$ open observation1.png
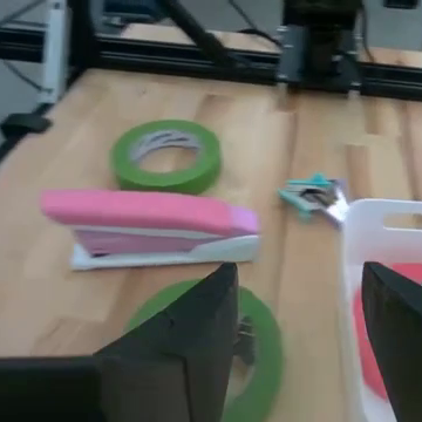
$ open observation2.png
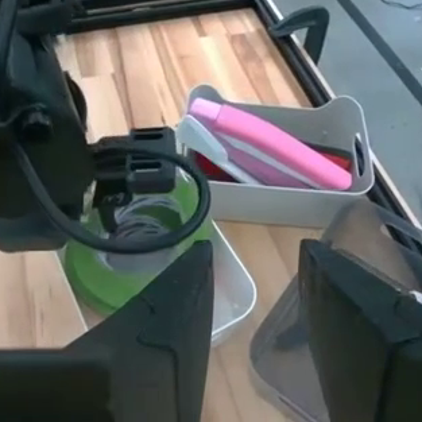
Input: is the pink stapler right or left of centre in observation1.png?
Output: left
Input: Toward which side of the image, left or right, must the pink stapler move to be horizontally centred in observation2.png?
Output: left
